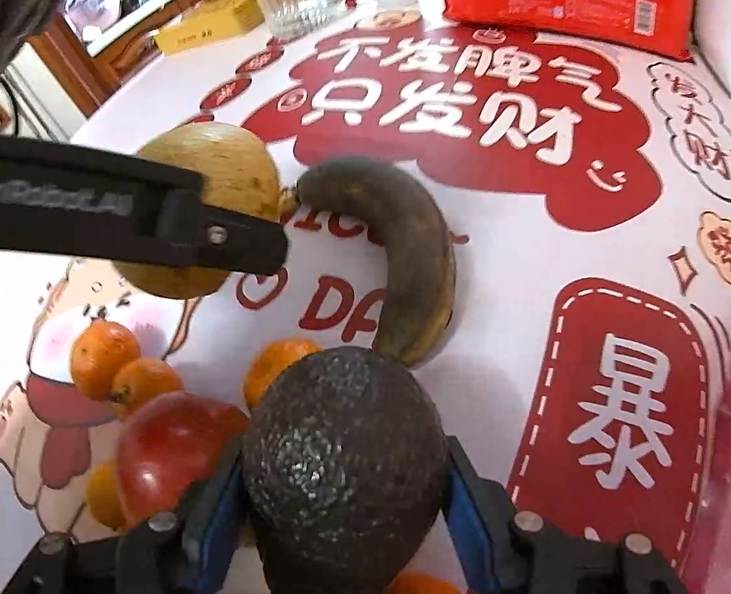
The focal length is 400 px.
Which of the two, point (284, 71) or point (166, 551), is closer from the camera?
point (166, 551)

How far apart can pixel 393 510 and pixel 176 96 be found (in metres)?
0.481

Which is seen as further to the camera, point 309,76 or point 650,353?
point 309,76

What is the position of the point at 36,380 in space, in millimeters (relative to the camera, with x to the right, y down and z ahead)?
(-247, 55, 216)

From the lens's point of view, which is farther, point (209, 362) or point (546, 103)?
point (546, 103)

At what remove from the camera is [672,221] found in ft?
0.606

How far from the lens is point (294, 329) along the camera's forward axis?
0.634 ft

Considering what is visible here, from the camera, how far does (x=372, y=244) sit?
21.1 centimetres

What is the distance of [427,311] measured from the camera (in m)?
0.161

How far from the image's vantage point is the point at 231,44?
1.455ft

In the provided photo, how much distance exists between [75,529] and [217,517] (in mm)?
180

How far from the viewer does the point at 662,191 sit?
0.197 metres

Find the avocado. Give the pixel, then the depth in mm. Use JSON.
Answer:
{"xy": [343, 477], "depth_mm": 79}

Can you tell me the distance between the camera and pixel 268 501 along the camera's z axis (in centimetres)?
8.0

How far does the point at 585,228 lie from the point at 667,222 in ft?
0.205

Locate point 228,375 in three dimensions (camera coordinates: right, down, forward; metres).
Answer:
(-0.069, 0.039, 0.187)

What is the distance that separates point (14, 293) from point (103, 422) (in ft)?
0.769

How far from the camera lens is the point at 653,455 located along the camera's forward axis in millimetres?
129
